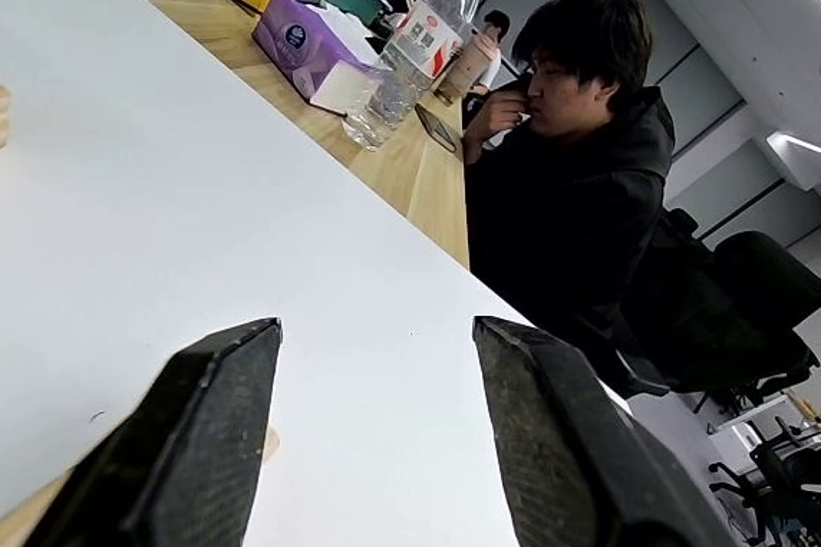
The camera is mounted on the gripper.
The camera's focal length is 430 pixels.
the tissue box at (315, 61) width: 7.1 centimeters
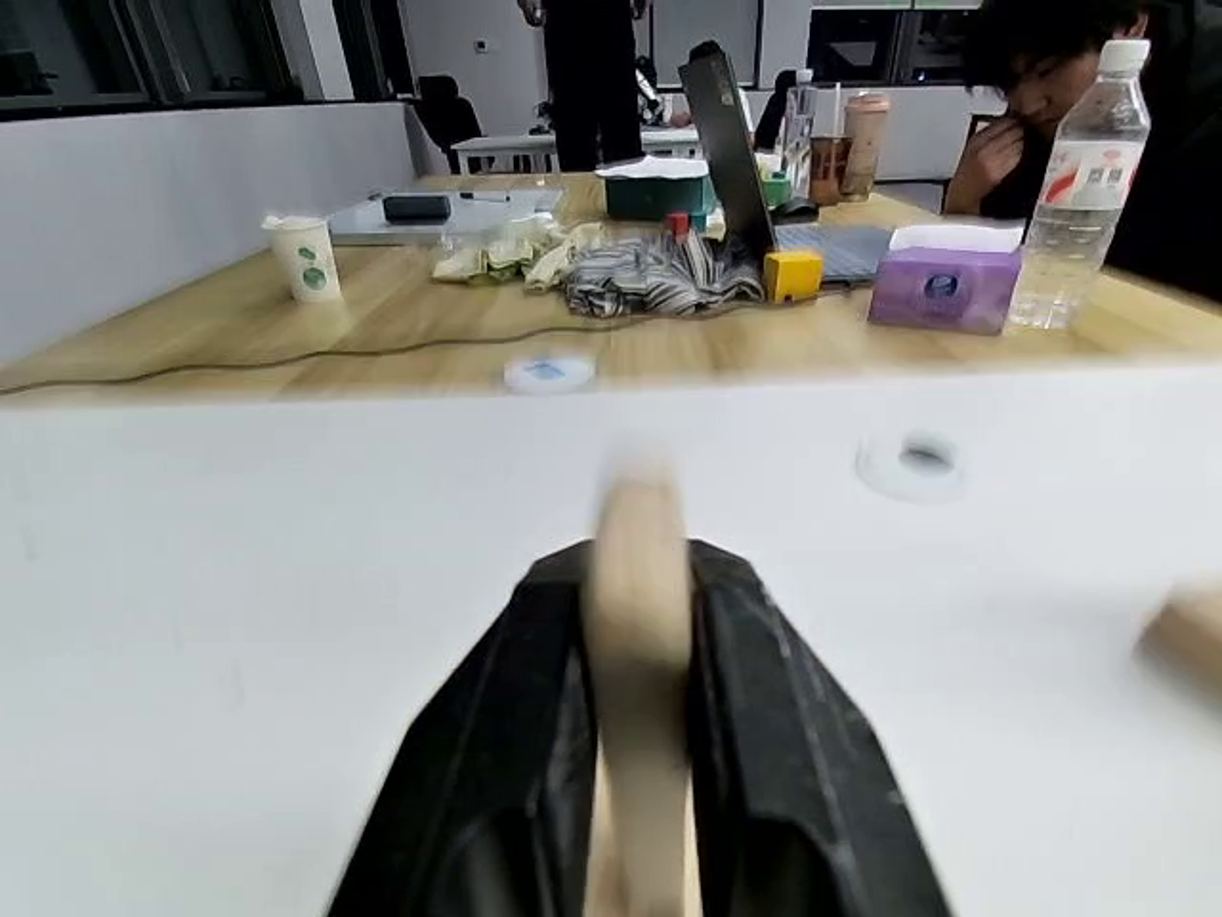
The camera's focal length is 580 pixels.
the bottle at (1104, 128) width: 5.8 centimeters
